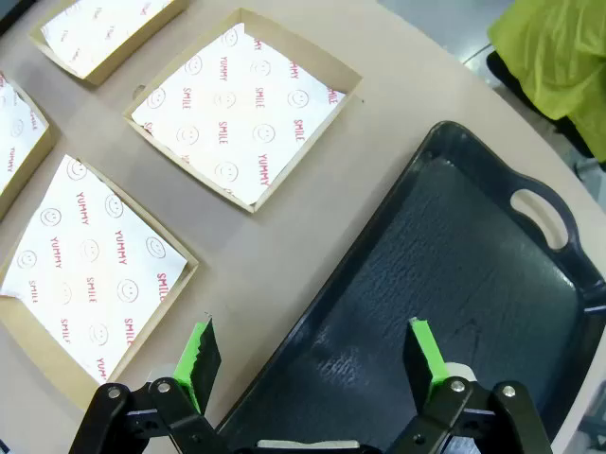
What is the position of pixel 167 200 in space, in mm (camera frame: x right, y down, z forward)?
(-105, -27, 250)

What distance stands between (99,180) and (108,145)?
46 mm

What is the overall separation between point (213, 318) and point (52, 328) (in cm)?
14.2

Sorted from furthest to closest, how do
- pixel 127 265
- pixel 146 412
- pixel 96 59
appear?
pixel 96 59
pixel 127 265
pixel 146 412

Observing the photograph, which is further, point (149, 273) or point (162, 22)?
point (162, 22)

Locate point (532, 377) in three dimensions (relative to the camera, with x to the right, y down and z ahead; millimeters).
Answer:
(223, 140, 262)

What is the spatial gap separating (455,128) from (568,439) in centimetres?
37.7

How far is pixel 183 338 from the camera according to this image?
9.27 inches

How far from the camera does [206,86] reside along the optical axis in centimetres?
26.7

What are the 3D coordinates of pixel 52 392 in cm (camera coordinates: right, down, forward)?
(-21.1, 13.2, 21.1)

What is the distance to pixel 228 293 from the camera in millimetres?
245

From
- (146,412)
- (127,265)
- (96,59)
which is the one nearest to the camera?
(146,412)

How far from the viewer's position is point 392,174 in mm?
278

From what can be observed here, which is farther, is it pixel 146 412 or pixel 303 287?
pixel 303 287

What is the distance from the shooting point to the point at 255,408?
227mm

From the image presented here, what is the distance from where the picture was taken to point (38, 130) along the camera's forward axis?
0.796 feet

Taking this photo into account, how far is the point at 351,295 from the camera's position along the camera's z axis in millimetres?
250

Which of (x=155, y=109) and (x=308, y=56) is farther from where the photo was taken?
(x=308, y=56)

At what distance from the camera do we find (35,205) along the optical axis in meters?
0.234

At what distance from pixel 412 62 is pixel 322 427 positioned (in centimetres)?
34.1

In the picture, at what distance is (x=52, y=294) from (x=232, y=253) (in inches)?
6.23

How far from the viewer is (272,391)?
0.231m

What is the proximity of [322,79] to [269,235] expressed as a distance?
14.6 centimetres
